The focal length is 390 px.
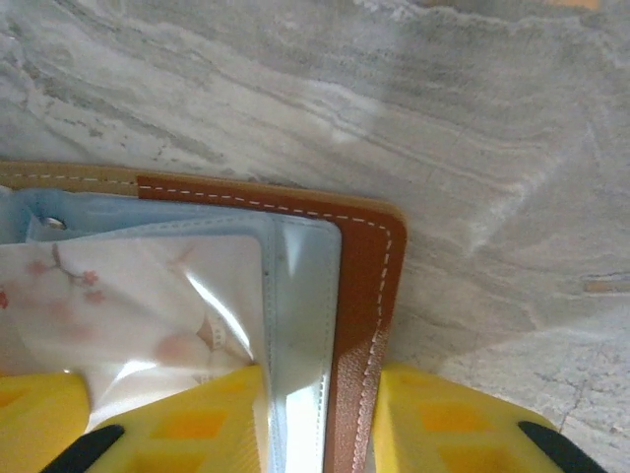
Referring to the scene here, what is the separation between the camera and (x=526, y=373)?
0.292 ft

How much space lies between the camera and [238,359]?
8.8 centimetres

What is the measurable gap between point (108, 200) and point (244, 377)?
0.157ft

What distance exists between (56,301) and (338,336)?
6.4 centimetres

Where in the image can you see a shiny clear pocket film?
(227, 306)

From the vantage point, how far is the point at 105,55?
0.243 ft

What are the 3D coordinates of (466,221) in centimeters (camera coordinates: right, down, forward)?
(3.0, -0.3, 7.6)

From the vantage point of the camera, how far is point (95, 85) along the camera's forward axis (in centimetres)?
7.7

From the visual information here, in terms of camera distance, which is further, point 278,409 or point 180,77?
point 278,409

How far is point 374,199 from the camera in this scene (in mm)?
77

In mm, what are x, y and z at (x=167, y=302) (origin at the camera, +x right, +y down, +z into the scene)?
(-33, 14, 84)

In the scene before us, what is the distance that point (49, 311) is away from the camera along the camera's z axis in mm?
87

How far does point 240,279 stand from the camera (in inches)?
3.18

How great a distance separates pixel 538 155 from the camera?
0.068 meters

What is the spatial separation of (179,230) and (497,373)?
7.9cm

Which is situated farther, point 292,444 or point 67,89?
point 292,444
